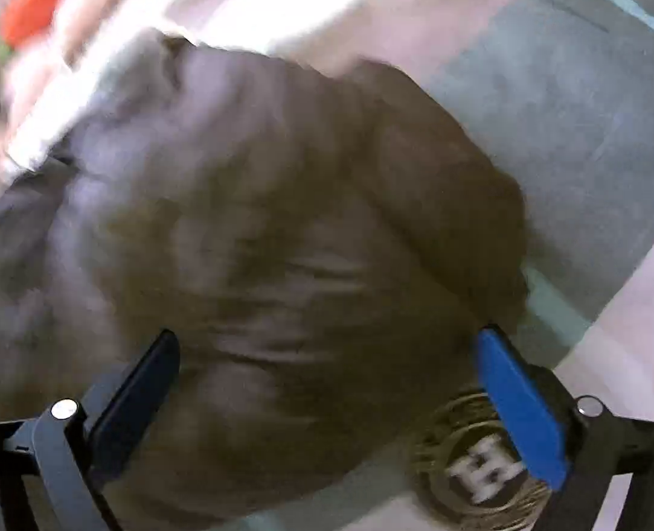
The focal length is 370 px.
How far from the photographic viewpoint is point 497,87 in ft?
0.61

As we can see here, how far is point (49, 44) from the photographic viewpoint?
0.64m

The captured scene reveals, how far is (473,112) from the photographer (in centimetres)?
19.1

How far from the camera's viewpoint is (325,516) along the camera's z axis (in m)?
0.18

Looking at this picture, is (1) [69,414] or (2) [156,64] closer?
(1) [69,414]

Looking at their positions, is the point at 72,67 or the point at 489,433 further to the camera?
the point at 72,67

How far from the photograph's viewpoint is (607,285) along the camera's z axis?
14.4 centimetres

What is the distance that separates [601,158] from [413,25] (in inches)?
6.29

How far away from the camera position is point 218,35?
0.33m

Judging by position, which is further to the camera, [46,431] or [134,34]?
[134,34]

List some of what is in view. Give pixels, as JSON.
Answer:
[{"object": "dark garment", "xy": [261, 225]}]

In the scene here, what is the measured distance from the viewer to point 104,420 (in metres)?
0.07

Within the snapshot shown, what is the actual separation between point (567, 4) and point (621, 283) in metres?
0.20

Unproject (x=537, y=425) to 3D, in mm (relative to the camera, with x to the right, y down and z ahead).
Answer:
(48, 39, 70)

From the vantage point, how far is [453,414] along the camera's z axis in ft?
0.54

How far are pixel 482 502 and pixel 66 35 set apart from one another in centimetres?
101.4

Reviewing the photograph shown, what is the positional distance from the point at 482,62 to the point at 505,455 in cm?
22.5

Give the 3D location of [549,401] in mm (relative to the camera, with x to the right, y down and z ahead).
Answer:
(51, 33, 70)
